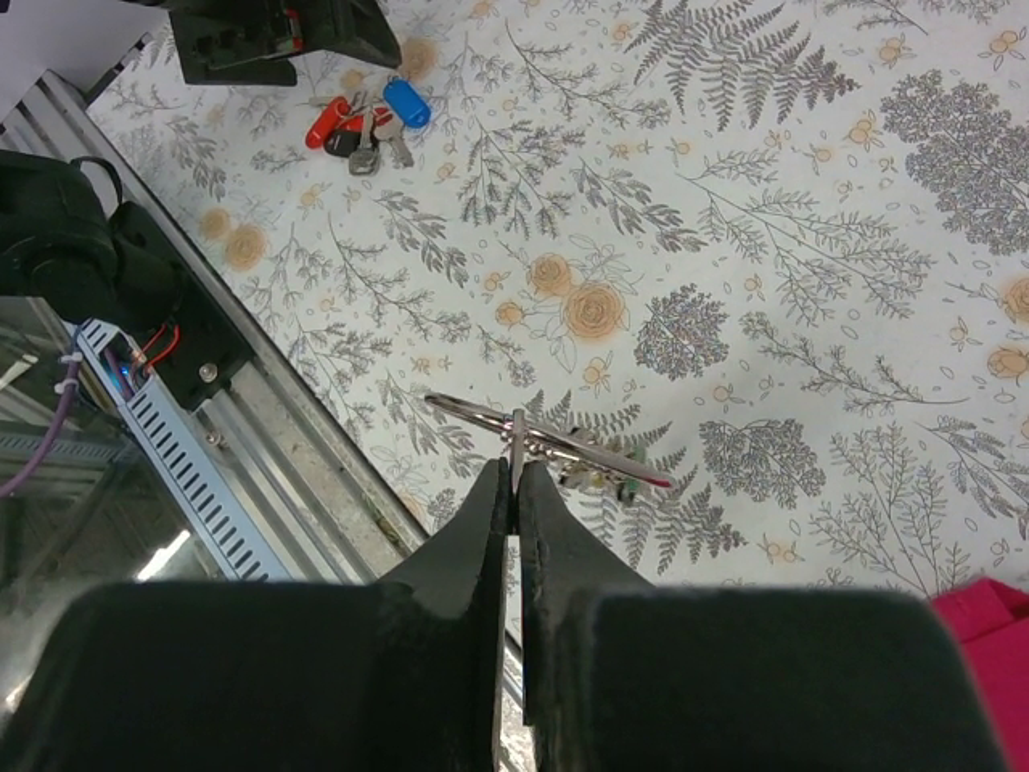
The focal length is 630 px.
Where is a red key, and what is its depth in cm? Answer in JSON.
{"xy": [338, 111], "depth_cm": 49.5}
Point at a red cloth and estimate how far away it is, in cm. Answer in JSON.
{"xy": [988, 611], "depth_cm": 31.2}
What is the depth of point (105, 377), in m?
0.516
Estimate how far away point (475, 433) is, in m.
0.421
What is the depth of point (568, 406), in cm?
40.9
